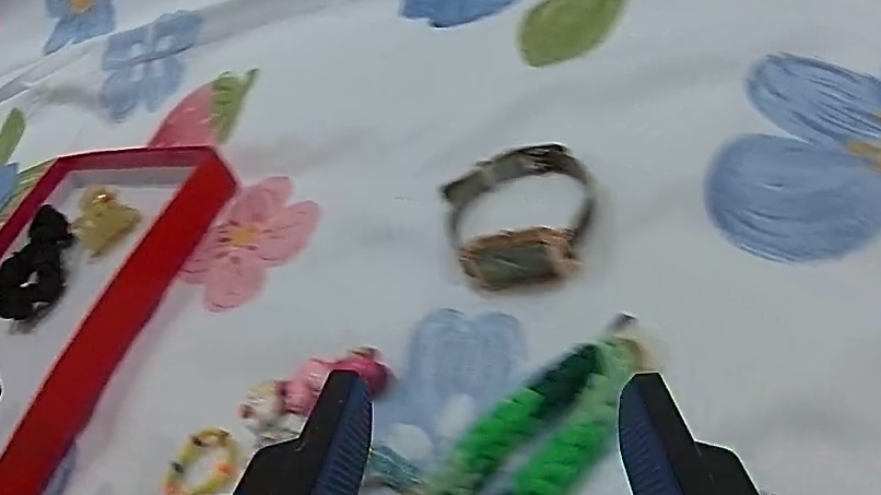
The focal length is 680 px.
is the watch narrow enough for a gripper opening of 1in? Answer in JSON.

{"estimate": false}

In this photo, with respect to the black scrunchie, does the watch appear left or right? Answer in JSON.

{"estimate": "right"}

